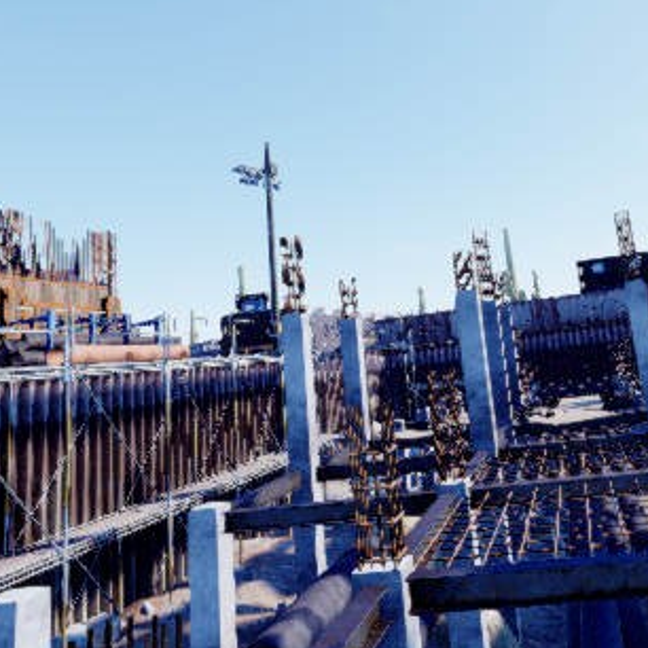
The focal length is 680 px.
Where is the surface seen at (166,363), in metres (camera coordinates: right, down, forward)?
(-4.24, 0.86, 21.60)

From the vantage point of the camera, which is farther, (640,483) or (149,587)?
(149,587)

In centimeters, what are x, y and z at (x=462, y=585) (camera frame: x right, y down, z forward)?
(176, 301, 866)

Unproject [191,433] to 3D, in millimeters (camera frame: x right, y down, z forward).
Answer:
(-4143, 3397, 26022)

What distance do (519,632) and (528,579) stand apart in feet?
35.9

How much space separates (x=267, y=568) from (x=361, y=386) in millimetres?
6144

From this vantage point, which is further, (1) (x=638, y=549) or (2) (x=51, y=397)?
(2) (x=51, y=397)

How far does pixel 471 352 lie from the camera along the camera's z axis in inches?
718

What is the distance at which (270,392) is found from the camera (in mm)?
32125

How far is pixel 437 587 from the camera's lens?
28.8ft

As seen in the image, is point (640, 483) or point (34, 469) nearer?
point (640, 483)

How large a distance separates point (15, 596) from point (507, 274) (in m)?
53.2

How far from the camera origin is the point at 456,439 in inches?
548

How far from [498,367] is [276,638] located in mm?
11913

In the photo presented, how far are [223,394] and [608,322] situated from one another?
2819cm

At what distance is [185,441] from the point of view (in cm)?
2557

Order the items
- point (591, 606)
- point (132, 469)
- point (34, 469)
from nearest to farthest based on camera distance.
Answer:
point (591, 606), point (34, 469), point (132, 469)

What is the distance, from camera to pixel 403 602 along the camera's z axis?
8.63m

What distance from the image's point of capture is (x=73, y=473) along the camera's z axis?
67.3 feet

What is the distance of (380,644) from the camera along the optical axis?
872cm

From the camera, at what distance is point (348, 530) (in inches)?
1111

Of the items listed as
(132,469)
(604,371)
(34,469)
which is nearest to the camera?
(34,469)

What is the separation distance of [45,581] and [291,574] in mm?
6990
